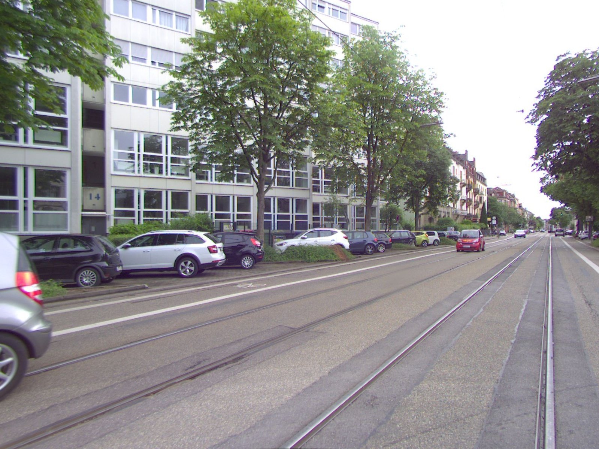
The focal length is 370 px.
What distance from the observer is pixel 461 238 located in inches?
1023

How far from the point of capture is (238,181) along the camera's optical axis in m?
30.2

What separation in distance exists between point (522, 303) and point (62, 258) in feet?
24.8

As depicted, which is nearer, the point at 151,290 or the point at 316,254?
the point at 151,290

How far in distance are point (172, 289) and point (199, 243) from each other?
327 cm

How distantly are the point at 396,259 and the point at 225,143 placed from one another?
9.17 metres

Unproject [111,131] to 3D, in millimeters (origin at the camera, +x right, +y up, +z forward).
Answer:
(-12350, 5883, 24211)

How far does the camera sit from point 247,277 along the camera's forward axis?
11.0 m

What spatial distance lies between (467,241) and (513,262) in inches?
446

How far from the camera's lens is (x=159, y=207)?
2543 cm

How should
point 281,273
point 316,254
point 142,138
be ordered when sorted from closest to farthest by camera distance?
point 281,273 → point 316,254 → point 142,138

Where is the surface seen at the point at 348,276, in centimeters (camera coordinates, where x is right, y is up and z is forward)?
(145, -148, 1083)

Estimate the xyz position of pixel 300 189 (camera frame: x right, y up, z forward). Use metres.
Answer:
(0.10, 3.00, 33.13)

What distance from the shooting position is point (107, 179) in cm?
2390

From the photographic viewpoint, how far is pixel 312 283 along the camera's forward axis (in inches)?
374

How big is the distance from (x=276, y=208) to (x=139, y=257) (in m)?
23.5

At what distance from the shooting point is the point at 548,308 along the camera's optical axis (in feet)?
21.7

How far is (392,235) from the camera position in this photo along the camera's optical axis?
26.0 m

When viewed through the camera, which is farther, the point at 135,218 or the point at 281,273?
the point at 135,218

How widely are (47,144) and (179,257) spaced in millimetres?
9695

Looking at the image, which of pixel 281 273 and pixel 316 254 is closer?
pixel 281 273

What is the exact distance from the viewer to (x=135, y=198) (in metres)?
24.9

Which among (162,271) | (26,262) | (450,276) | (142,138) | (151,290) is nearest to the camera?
(26,262)
